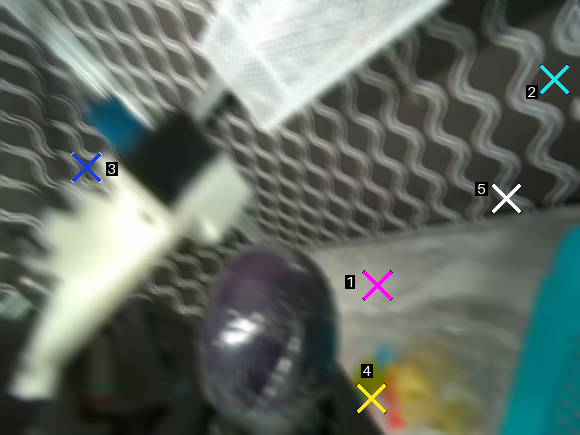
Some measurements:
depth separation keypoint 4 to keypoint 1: 10.0 centimeters
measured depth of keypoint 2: 27.3 centimeters
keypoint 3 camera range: 45.6 centimeters
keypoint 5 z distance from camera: 37.7 centimeters
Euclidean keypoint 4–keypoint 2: 38.9 centimeters
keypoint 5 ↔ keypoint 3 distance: 73.0 centimeters
